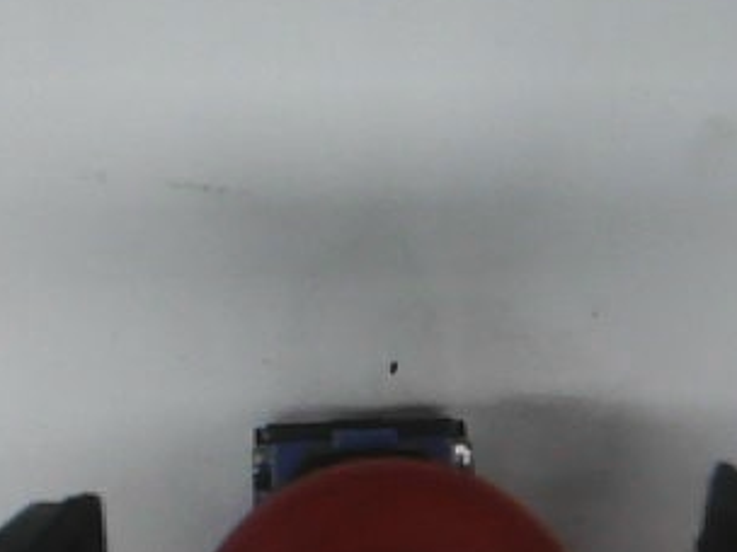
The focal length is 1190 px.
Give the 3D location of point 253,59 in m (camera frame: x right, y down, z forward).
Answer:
(-0.018, -0.034, 0.185)

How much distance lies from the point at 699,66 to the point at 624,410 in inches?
2.21

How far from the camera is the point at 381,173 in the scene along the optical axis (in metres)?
0.185

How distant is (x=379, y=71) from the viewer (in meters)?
0.186

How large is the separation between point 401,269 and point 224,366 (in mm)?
31

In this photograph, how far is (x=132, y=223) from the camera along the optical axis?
18.2 centimetres

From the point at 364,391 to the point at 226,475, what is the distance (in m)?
0.025

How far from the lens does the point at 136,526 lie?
0.590ft

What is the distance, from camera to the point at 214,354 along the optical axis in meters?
0.182

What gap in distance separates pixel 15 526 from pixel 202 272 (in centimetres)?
7.8

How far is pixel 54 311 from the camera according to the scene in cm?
18.1

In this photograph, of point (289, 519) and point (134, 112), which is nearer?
point (289, 519)

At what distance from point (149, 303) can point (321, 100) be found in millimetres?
41

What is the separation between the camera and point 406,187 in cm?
18.5

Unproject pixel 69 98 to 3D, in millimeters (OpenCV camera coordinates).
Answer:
(-46, -27, 183)

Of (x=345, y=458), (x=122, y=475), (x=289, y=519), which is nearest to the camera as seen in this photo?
(x=289, y=519)

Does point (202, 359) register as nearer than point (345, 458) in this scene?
No

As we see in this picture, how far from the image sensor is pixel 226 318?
182 millimetres

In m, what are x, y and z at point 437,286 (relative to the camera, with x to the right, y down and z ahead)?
(0.011, 0.002, 0.185)

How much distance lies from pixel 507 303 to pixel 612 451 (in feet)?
0.093

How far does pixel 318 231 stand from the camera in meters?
0.184

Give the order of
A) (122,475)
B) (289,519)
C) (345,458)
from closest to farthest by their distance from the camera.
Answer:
(289,519), (345,458), (122,475)
